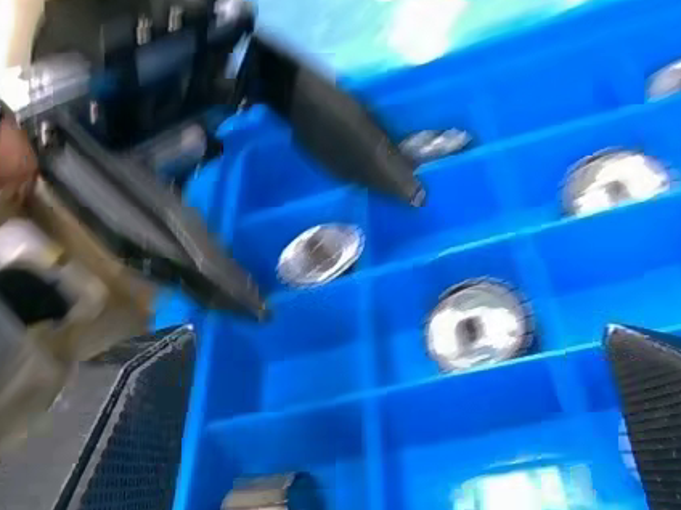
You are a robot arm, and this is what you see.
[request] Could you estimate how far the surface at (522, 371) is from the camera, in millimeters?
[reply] I'd estimate 178 millimeters.
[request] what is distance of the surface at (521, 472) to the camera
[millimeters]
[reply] Depth: 184 millimeters.
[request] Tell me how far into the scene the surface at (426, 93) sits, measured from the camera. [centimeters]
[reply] It's roughly 27.3 centimeters from the lens.
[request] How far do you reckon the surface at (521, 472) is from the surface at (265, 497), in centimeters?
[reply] My estimate is 7.6 centimeters.
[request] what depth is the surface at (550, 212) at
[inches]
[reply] It's roughly 9.7 inches from the lens.
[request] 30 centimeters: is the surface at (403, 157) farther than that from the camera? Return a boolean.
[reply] false
